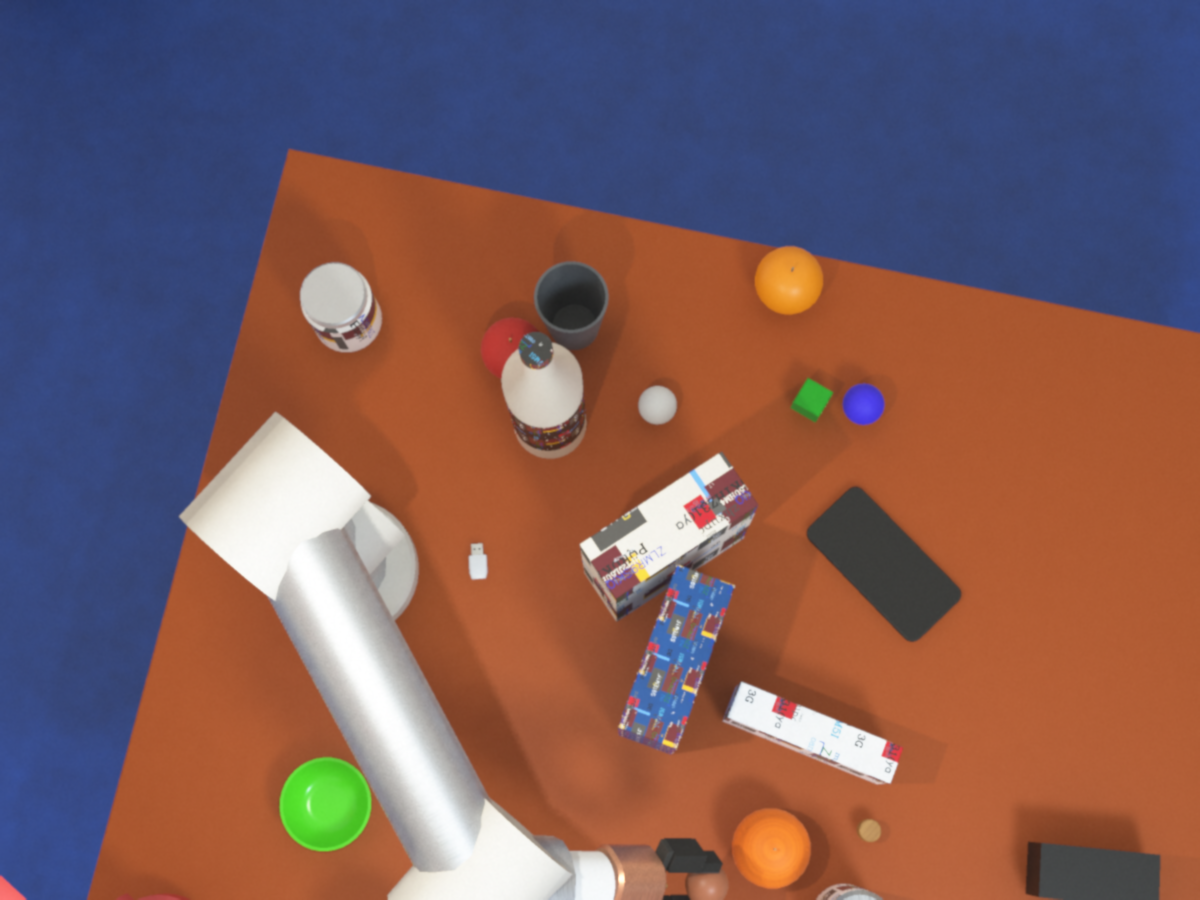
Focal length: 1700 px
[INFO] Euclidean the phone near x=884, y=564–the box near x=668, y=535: 1.0 ft
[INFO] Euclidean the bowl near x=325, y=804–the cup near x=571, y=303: 1.9 ft
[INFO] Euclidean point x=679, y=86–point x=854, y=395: 3.7 ft
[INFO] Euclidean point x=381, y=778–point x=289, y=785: 1.1 ft
